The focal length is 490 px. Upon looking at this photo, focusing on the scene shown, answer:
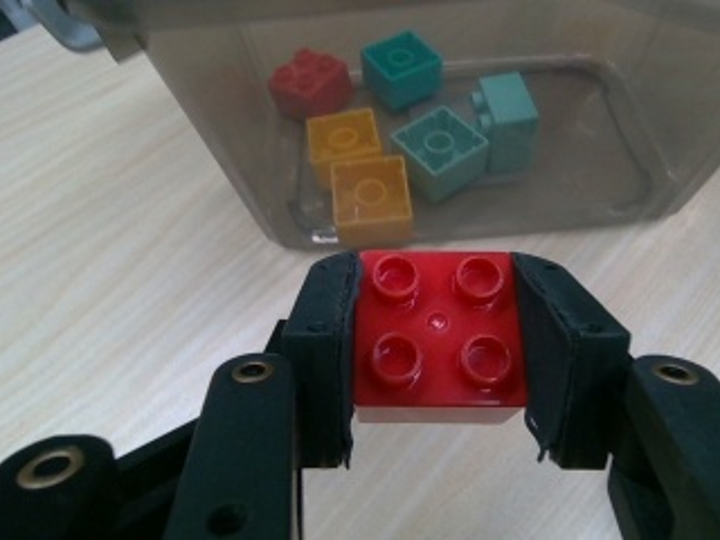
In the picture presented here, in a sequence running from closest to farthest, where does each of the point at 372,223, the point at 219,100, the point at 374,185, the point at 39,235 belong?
the point at 219,100 < the point at 374,185 < the point at 372,223 < the point at 39,235

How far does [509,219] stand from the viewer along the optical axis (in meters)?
0.204

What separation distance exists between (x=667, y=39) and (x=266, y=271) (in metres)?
0.170

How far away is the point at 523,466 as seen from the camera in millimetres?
165

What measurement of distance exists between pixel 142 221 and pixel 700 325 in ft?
0.836

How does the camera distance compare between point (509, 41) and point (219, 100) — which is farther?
point (219, 100)

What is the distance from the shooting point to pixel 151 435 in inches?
7.43

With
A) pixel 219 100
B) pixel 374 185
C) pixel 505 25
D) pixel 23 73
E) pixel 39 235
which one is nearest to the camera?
pixel 505 25

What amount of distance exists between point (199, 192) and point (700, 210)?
0.796 feet

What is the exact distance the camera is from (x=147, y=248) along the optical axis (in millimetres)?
239

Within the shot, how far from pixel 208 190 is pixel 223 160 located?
0.283ft

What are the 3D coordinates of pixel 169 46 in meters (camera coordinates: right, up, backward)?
(-0.049, 0.059, -0.130)

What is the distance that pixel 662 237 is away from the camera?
208 millimetres

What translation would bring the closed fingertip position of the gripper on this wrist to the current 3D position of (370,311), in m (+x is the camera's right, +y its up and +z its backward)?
(-0.015, -0.001, 0.011)

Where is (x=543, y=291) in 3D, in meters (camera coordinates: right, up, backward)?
(0.034, -0.004, -0.087)

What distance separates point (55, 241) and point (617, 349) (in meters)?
0.260

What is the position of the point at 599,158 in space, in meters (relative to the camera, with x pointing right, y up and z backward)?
(0.087, 0.040, -0.171)

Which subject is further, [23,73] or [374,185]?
[23,73]

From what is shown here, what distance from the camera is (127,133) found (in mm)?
288

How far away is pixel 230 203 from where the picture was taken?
0.818 feet

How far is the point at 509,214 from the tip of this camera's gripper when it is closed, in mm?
104

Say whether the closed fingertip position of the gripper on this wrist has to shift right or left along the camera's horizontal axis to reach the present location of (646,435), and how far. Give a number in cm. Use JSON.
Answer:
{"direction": "right", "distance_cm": 2.0}

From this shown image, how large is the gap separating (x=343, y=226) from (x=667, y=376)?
0.151 m

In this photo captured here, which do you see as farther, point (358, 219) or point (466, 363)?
point (358, 219)

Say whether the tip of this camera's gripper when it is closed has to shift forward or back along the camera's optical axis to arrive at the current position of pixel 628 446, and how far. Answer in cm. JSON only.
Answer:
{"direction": "back", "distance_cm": 4.5}

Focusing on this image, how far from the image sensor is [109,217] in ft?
0.831

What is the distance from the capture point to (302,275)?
220 mm
